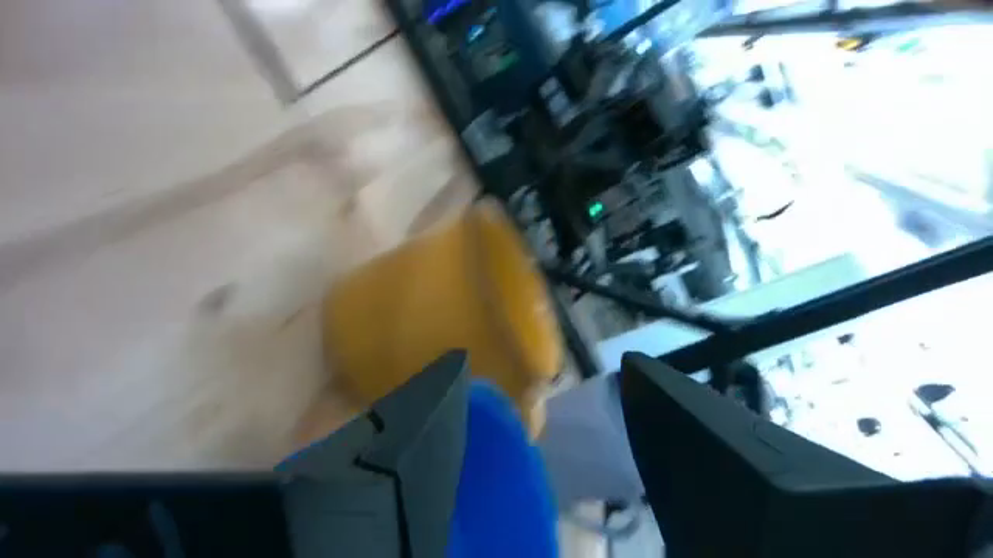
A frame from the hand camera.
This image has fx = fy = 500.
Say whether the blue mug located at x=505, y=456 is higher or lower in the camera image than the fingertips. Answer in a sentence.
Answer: The blue mug located at x=505, y=456 is lower in the camera image.
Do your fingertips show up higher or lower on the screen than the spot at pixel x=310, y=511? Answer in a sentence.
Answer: In the 2D image, the fingertips appear higher than the spot at pixel x=310, y=511.
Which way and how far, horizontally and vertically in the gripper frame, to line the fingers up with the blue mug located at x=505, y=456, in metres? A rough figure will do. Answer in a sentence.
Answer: Shift 0.01 metres to the left and 0.14 metres down.
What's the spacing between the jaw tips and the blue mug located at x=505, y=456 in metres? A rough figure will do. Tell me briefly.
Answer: 0.20 metres in a straight line.
